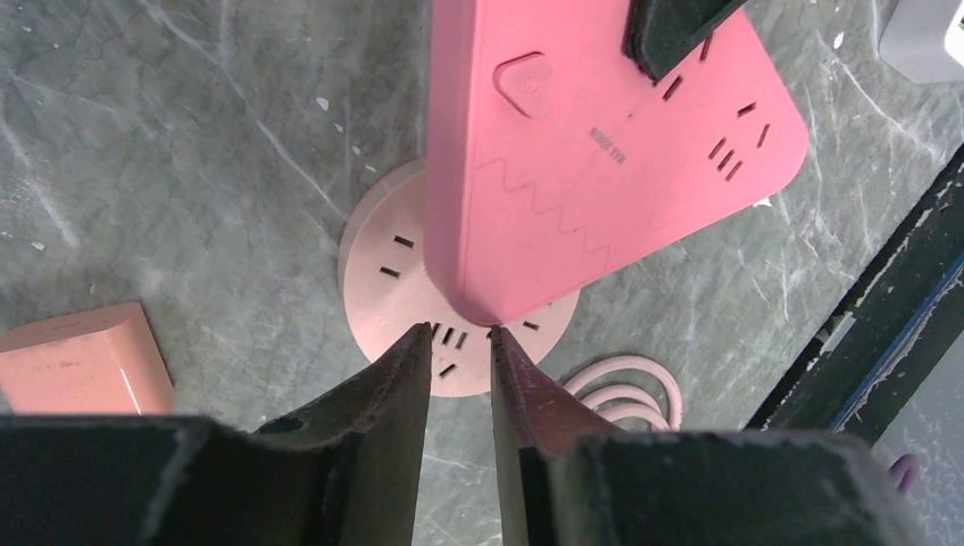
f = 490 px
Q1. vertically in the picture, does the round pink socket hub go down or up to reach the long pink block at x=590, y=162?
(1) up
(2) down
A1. (1) up

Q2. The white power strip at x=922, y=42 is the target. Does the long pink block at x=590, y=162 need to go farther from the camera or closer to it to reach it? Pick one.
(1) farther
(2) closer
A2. (1) farther

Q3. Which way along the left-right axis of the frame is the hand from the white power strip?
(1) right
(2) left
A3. (2) left

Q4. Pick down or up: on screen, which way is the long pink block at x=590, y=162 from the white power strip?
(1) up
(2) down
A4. (2) down

